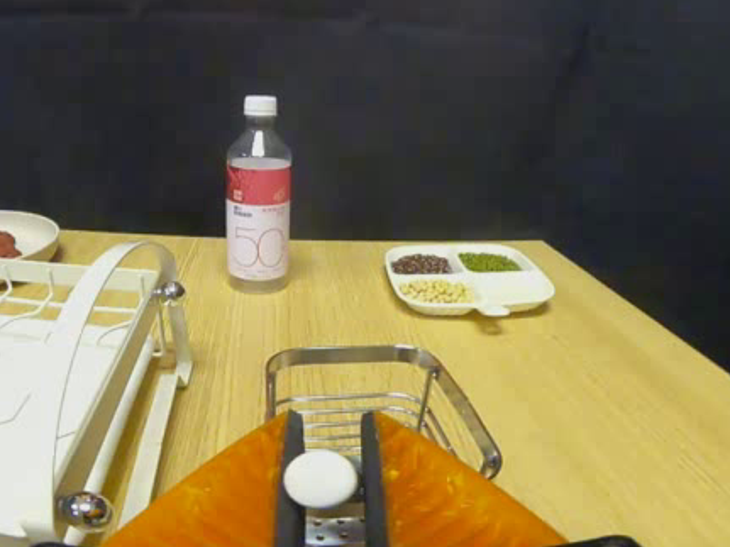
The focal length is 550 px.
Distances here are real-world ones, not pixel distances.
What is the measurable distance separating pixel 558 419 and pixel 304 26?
0.572 m

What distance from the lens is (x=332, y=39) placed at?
625mm

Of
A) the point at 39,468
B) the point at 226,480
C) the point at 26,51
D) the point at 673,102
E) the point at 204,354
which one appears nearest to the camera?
the point at 226,480

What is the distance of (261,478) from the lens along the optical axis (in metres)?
0.115

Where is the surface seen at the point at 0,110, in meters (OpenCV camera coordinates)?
(-0.501, -0.239, 0.612)

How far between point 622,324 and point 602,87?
431 mm

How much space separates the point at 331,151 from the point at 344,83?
101 millimetres

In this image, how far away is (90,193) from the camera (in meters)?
0.676

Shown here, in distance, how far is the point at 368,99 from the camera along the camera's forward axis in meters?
0.663

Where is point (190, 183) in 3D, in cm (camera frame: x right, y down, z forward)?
(-22.6, -13.0, 68.4)

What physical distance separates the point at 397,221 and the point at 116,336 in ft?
1.455

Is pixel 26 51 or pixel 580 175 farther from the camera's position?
pixel 580 175

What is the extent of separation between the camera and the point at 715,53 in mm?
603

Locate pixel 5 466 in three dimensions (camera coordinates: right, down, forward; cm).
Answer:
(-18.2, 12.5, 23.0)

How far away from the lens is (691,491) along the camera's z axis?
0.796 feet

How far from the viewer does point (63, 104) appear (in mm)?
620

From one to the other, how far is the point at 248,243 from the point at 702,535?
0.429m

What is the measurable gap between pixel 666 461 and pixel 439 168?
532 mm

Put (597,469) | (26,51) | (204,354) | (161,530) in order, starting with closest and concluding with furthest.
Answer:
1. (161,530)
2. (597,469)
3. (204,354)
4. (26,51)

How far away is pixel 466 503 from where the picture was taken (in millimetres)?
104

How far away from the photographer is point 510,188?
0.739 meters

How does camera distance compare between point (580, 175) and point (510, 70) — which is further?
point (580, 175)
